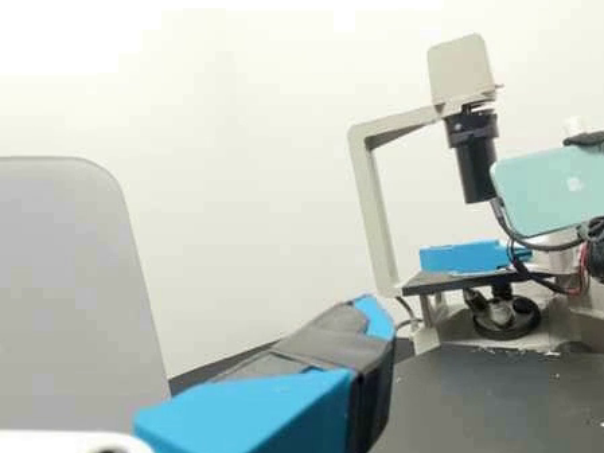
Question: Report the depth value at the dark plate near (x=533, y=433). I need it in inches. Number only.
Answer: 13

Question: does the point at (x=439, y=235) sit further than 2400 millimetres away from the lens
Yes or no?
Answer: no

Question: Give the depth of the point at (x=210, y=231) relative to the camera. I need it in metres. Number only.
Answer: 1.12

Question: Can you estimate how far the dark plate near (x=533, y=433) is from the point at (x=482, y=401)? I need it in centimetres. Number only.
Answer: 6

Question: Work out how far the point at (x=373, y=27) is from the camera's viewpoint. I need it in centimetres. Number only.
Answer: 102

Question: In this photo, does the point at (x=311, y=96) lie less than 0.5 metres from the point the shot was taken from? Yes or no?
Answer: no

